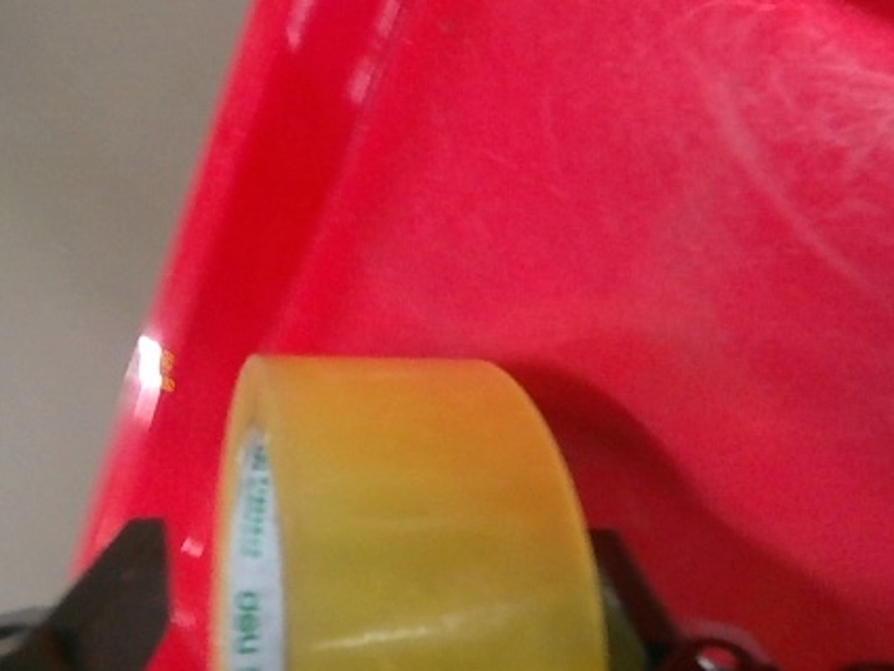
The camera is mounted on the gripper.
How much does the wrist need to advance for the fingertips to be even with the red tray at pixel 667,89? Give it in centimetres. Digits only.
1.3
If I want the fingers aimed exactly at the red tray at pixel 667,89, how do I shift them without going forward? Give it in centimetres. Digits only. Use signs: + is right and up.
(5.8, 9.3)
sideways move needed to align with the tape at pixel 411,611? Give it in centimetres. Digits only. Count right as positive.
0.7
